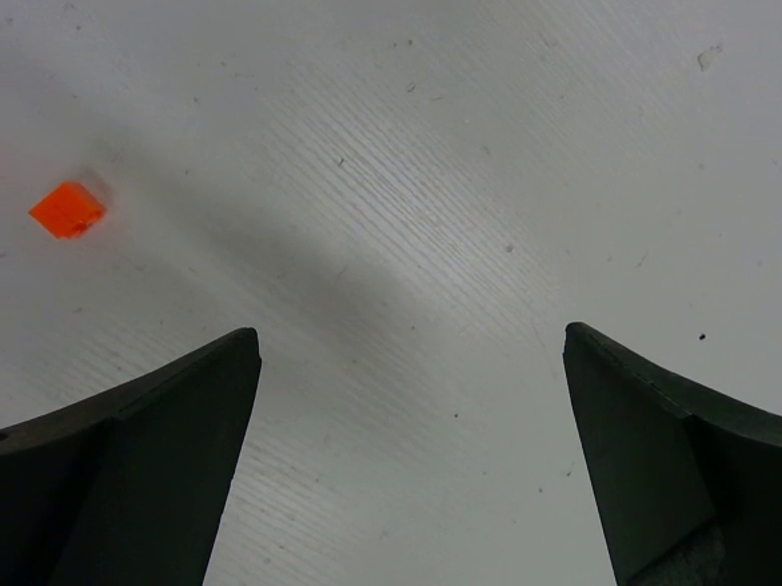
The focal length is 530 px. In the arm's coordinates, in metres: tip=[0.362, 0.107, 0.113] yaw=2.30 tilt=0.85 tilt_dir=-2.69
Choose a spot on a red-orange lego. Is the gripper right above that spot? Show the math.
Red-orange lego: at (67, 212)
Where the gripper would land: (359, 301)
Offset right in the image ≈ -0.105 m
Offset up in the image ≈ 0.039 m
Image right, in the arm's axes = (cos(yaw), sin(yaw)) = (cos(2.30), sin(2.30)) = (-0.666, 0.746)
Image up, in the arm's axes = (-sin(yaw), cos(yaw)) = (-0.746, -0.666)
Move = offset right * image right + offset up * image up = -0.105 * (-0.666, 0.746) + 0.039 * (-0.746, -0.666) = (0.041, -0.104) m
Target = tip + move = (0.362, 0.107) + (0.041, -0.104) = (0.403, 0.003) m
Length of the move = sqrt(0.041^2 + (-0.104)^2) = 0.112 m
Lined up (within 0.02 m)? 0.112 >= 0.02, so no
